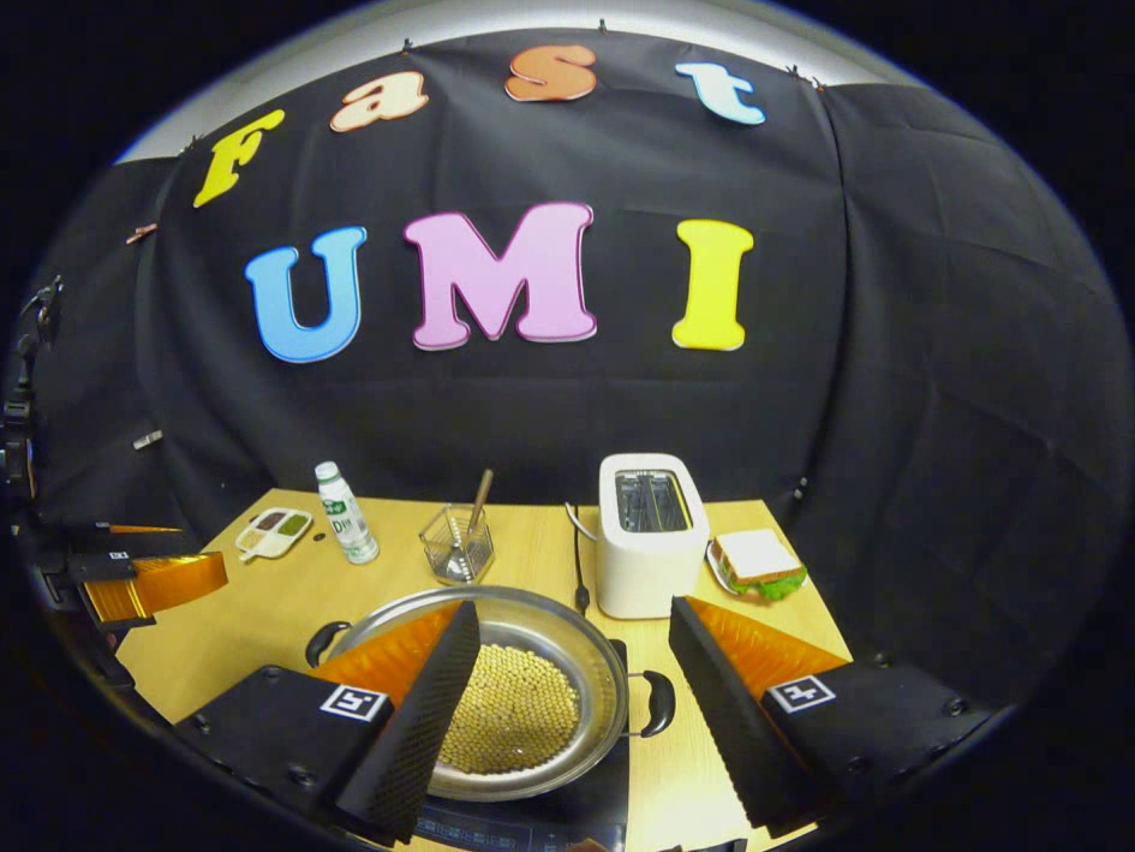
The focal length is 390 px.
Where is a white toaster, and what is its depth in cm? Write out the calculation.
Pixel: (655, 529)
Endpoints: (599, 535), (709, 535)
Apparent size = 709 − 599 = 110 px
Physical size ≈ 12.6 cm
Distance = focal length × physical size ÷ apparent size = 390 × 12.6 ÷ 110 = 44.7 cm
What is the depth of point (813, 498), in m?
0.927
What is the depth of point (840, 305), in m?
0.770
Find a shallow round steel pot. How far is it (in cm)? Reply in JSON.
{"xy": [526, 623], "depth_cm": 37.5}
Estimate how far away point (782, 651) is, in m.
0.086
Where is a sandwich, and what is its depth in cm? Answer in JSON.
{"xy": [756, 562], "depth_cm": 48.3}
